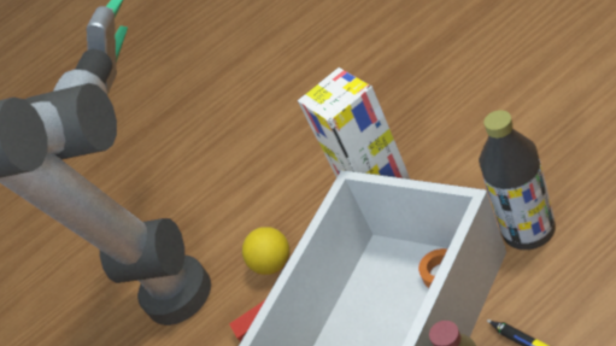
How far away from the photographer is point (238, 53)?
5.206ft

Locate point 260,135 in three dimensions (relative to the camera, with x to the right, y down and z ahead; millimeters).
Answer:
(-78, -62, 1396)

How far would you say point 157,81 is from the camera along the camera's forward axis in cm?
162.5

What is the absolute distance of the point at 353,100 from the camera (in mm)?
1033

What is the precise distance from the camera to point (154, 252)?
109.0cm

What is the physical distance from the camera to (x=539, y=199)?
992 millimetres

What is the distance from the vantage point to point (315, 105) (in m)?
1.054

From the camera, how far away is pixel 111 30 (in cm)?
109.4

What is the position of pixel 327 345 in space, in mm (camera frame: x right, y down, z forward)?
(24, 218, 1055)

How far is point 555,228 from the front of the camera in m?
1.049

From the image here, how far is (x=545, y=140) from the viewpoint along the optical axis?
116.0cm

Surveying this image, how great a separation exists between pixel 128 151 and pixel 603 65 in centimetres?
80.6

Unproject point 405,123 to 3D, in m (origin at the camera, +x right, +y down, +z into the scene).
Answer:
(0.149, -0.075, 1.287)
